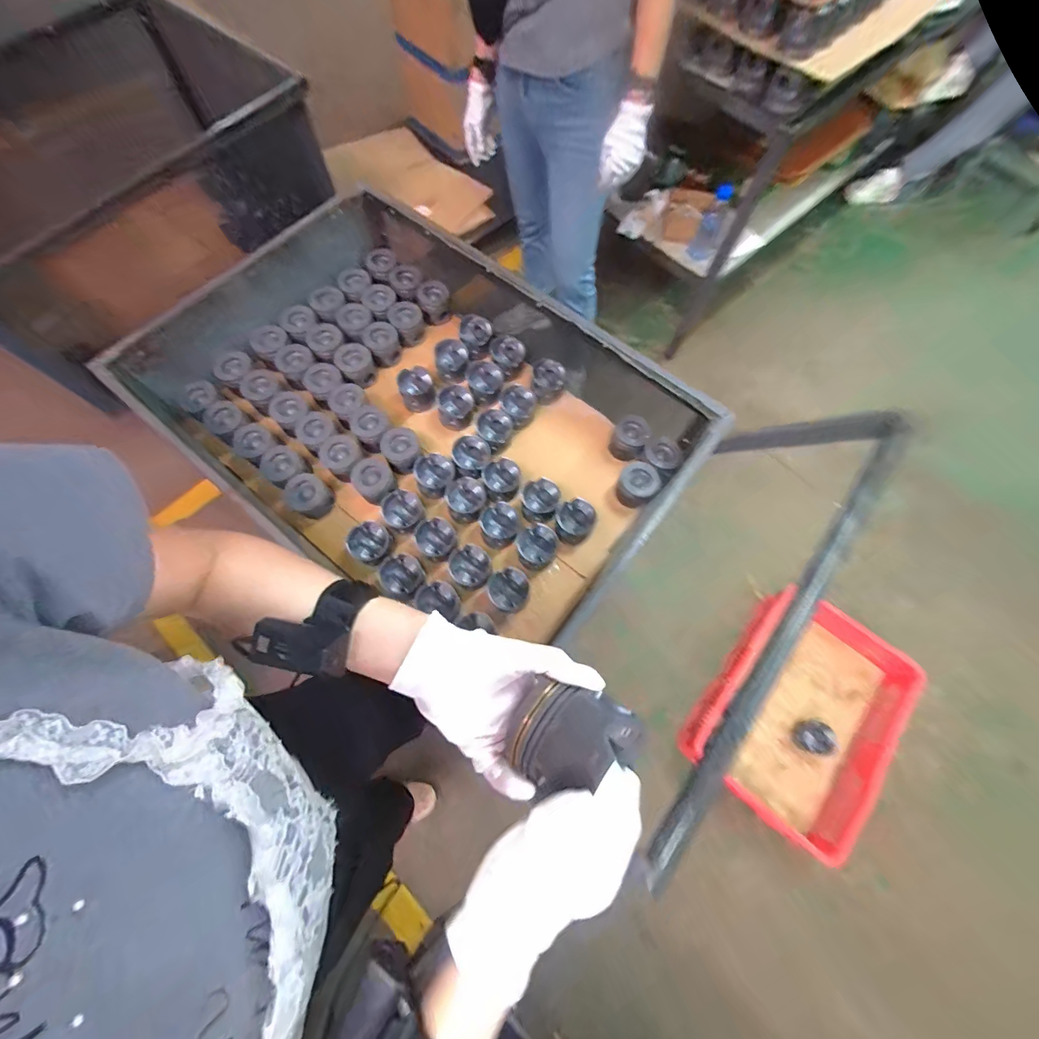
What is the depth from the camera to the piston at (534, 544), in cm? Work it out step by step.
Edges: (537, 523), (537, 572)
Physical size parallel to the image plane ≈ 11.1 cm
Size in pixels = 572 - 523 = 49 px
Focal length ≈ 440 px
Depth = focal length × physical size / size in pixels = 440 × 11.1 / 49 = 99.7 cm
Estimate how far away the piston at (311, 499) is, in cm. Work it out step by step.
Edges: (282, 496), (334, 496)
Physical size parallel to the image plane ≈ 12.2 cm
Size in pixels = 334 - 282 = 52 px
Depth = focal length × physical size / size in pixels = 440 × 12.2 / 52 = 103.2 cm
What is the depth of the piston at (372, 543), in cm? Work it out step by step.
Edges: (353, 558), (385, 527)
Physical size parallel to the image plane ≈ 10.0 cm
Size in pixels = √((385 - 353)² + (558 - 527)²) = 45 px
Depth = focal length × physical size / size in pixels = 440 × 10.0 / 45 = 97.8 cm
